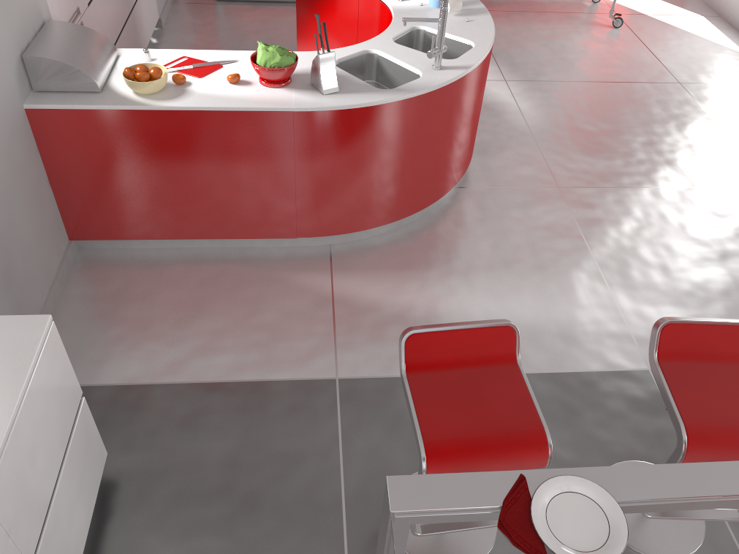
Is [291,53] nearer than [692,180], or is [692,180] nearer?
[291,53]

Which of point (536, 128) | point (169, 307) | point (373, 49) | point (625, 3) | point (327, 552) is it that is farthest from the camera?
point (625, 3)

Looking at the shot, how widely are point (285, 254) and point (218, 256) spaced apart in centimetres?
36

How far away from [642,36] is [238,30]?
3.77 metres

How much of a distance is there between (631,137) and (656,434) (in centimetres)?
262

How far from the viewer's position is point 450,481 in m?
1.52

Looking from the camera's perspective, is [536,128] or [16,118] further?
[536,128]

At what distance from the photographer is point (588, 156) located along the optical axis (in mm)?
4502

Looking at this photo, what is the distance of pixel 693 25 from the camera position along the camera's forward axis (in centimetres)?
640

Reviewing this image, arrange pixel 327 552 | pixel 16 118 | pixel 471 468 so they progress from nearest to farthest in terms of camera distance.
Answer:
pixel 471 468, pixel 327 552, pixel 16 118

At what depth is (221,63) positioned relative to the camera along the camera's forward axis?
3299 mm

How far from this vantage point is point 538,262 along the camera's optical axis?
144 inches

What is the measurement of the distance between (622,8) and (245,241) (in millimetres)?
5167

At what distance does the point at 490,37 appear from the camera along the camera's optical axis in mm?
3725

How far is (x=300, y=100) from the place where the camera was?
306cm

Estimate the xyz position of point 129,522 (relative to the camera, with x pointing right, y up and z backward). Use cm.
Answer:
(-90, -92, -243)

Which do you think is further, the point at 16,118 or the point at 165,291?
the point at 165,291

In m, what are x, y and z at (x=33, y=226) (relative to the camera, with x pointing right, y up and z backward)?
(-1.55, 0.23, -2.99)

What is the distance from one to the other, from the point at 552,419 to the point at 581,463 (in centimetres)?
23

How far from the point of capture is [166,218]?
11.1 ft

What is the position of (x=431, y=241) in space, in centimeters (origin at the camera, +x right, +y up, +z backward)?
(36, 20, -373)

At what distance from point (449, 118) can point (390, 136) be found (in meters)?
0.42

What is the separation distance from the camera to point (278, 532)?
2433 mm
